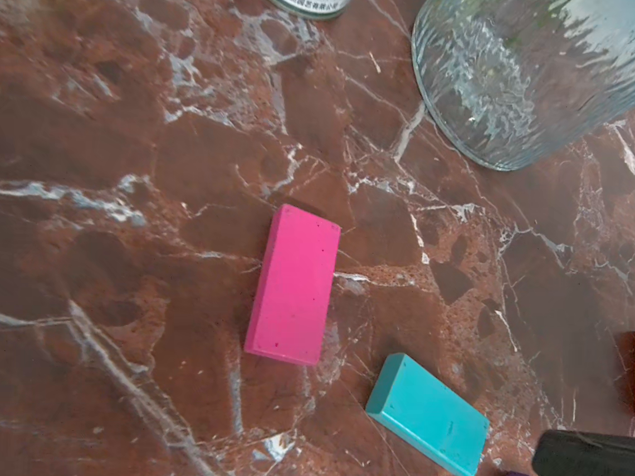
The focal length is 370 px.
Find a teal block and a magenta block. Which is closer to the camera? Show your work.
Teal block: at (414, 404), depth ≈ 17.2 cm
Magenta block: at (288, 318), depth ≈ 15.1 cm
Comparison: 15.1 < 17.2
Closer to the camera: magenta block
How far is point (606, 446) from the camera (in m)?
0.139
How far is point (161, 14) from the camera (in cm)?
16.6
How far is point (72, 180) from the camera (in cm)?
13.9
